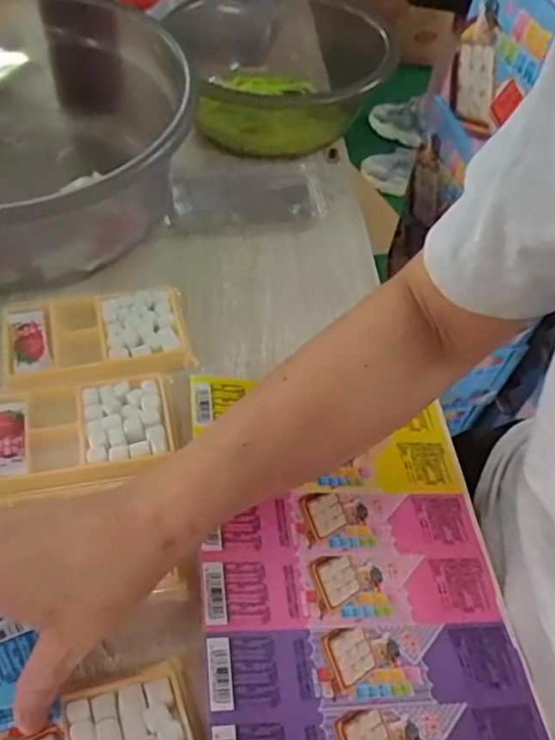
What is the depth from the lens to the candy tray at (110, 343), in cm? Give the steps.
Edge pixels: (1, 348), (186, 329)
Physical size parallel to the image plane ≈ 13.5 cm
Size in pixels = √((186 - 1)² + (348 - 329)²) = 186 px
Focal length ≈ 590 px
Depth = focal length · physical size / size in pixels = 590 · 13.5 / 186 = 42.8 cm
